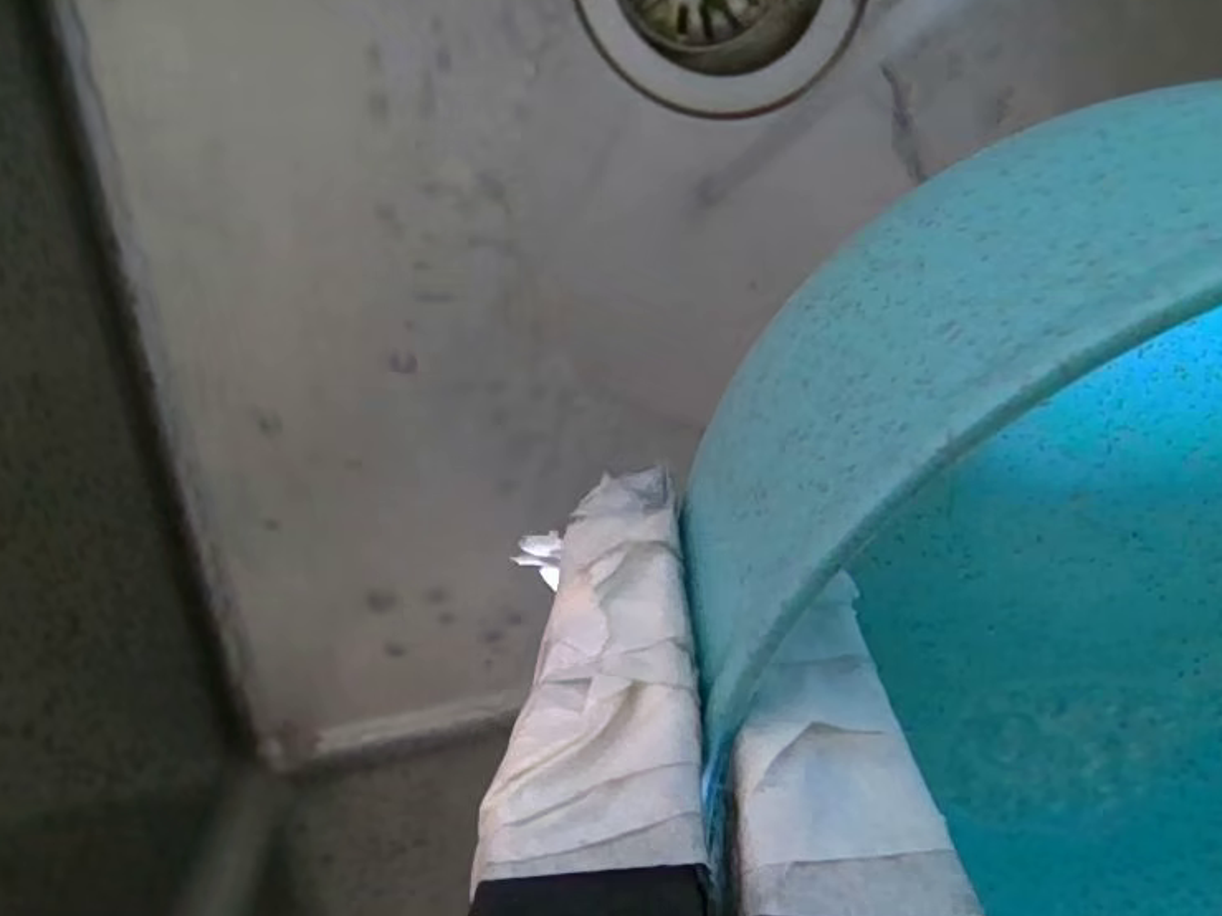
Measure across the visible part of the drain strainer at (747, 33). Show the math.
Real size: about 10.2 cm
Edge pixels: (589, 33), (852, 33)
Size in pixels = 852 - 589 = 263 px
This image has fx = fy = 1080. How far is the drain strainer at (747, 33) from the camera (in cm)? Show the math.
Distance = focal length * real size / size in pixels = 1080 * 10.2 / 263 = 41.9 cm
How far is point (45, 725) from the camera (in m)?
0.262
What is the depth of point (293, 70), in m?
0.390
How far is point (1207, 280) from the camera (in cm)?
8.4
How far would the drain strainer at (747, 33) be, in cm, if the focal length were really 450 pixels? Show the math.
Distance = focal length * real size / size in pixels = 450 * 10.2 / 263 = 17.5 cm
